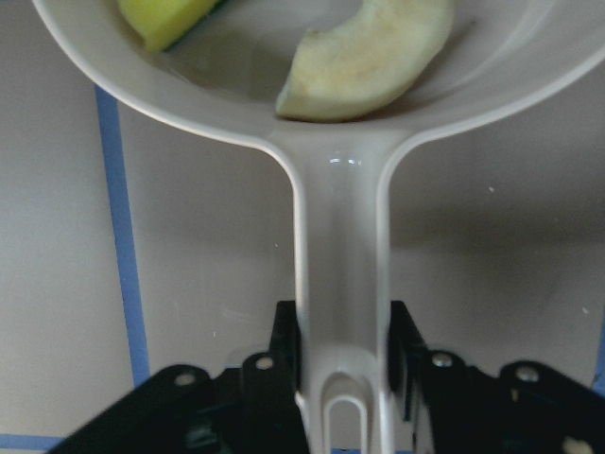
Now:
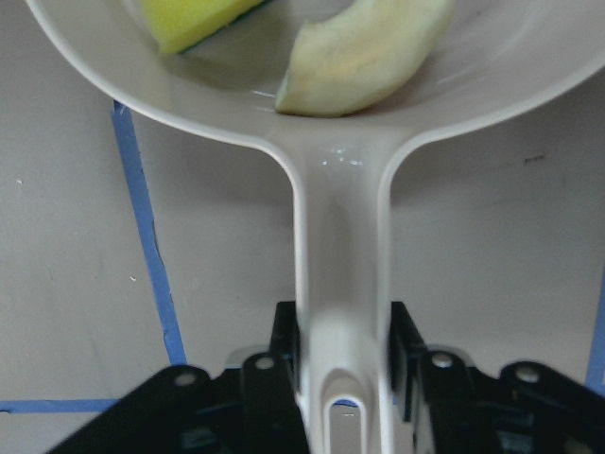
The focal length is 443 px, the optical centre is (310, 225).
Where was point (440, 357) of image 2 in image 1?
on the gripper
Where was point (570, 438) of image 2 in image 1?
on the gripper
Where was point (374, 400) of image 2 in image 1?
moved
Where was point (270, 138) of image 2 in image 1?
moved
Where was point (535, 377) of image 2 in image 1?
on the gripper
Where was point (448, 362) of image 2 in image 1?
on the gripper
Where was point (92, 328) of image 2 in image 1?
hidden
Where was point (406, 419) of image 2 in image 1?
on the gripper
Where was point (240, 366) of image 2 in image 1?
on the gripper
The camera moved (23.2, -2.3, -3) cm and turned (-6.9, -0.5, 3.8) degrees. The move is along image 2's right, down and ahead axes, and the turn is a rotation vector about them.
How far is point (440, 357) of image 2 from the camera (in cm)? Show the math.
Same point in image 1: it moves with the camera, so can't triangulate
Depth by eye ≈ 11.3 cm
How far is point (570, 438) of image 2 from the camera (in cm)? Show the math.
Same point in image 1: it moves with the camera, so can't triangulate
Depth by eye ≈ 9.2 cm
